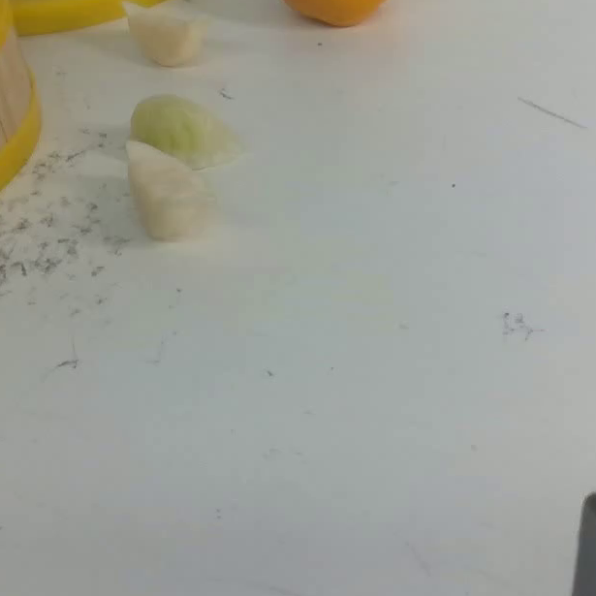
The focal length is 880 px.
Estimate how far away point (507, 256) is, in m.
0.353
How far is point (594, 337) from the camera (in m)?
0.315
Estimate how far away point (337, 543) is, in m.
0.261
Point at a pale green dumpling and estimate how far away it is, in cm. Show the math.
Pixel: (174, 126)
Edge pixels: (136, 106), (235, 156)
Apparent size = sqrt((235 - 136)^2 + (156 - 106)^2) = 111 px
Physical size ≈ 5.2 cm
Distance = focal length * physical size / apparent size = 880 * 5.2 / 111 = 41.2 cm
